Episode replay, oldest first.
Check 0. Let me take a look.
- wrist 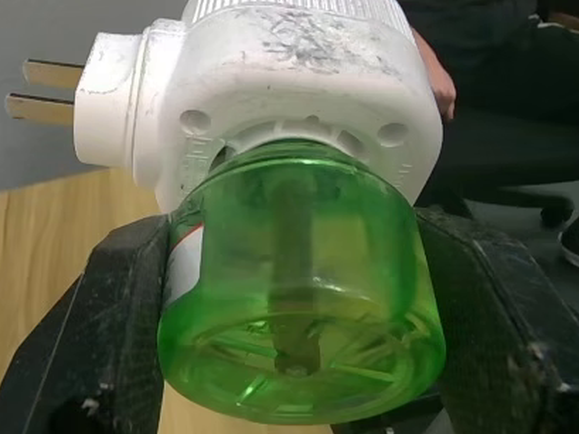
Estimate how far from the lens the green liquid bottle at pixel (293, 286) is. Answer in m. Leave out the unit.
0.070

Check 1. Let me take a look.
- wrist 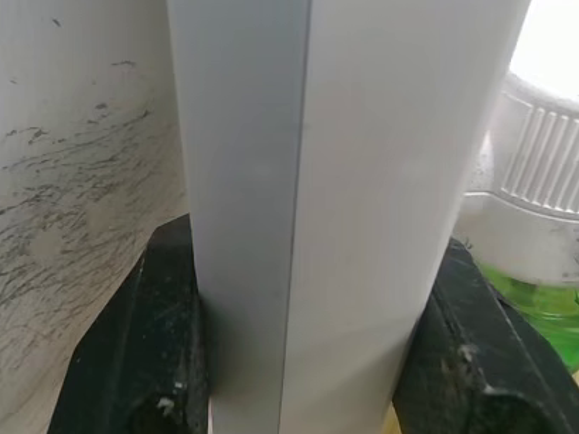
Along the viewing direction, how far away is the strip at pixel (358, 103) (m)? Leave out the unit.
0.051

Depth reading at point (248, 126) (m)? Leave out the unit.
0.052

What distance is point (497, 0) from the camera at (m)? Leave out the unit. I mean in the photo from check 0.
0.951

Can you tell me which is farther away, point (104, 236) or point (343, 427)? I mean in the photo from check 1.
point (104, 236)

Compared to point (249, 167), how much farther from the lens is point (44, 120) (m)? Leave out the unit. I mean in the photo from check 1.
0.030

